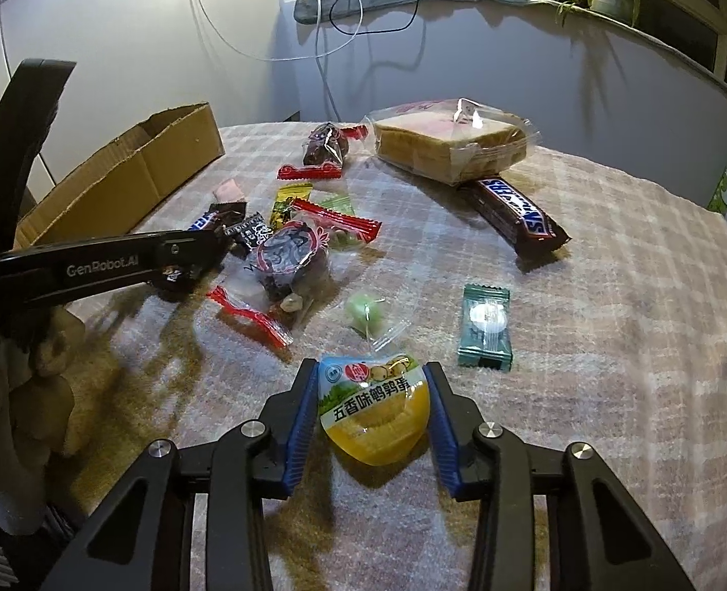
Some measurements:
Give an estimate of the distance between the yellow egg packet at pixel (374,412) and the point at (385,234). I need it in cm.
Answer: Approximately 12.1 centimeters
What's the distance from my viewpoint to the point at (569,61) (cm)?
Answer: Approximately 39.9 centimeters
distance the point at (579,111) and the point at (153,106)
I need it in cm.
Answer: Approximately 81.0 centimeters
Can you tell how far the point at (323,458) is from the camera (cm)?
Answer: Approximately 11.2 centimeters
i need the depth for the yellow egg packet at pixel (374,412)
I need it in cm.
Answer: Approximately 9.7 centimeters
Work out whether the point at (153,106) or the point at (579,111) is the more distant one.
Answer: The point at (579,111)
